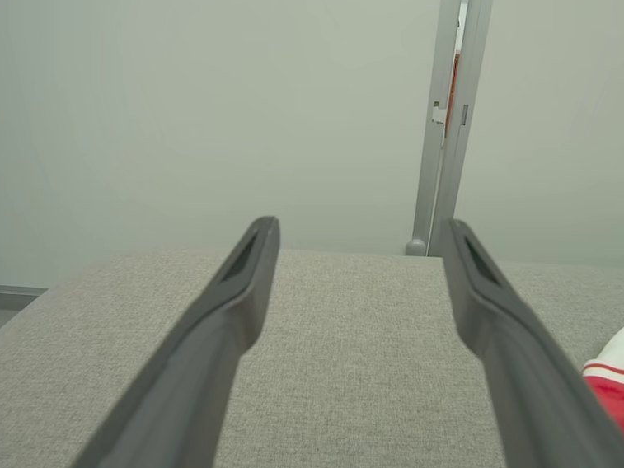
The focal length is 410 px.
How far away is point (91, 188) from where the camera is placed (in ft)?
2.625

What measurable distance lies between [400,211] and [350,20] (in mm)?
343

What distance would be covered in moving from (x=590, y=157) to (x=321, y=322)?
614mm

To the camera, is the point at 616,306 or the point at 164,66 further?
the point at 164,66

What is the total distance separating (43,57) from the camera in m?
0.698

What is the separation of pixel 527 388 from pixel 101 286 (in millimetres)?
438

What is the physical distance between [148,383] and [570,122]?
774mm

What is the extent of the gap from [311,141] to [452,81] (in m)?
0.261

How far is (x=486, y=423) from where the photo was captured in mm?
259

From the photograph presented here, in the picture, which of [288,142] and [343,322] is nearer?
[343,322]

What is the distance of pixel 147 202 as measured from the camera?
800 millimetres

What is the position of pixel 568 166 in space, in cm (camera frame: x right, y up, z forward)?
(45.8, 12.0, 67.5)

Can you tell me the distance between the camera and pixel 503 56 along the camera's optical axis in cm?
61.2

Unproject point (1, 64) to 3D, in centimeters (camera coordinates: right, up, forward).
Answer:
(-54.0, 29.5, 71.2)

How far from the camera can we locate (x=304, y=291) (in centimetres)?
39.5

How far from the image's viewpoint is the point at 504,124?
0.658 m

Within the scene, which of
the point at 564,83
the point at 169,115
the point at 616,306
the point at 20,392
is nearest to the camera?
the point at 20,392

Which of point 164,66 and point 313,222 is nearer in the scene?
point 164,66

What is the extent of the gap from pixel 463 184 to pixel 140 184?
604 mm

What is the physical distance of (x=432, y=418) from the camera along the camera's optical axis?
0.264m

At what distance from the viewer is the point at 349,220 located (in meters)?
0.771

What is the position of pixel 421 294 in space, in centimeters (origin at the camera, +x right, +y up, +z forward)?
(10.7, -5.8, 38.8)

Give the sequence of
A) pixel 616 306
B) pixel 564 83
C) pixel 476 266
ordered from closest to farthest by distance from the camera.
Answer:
pixel 476 266 → pixel 616 306 → pixel 564 83
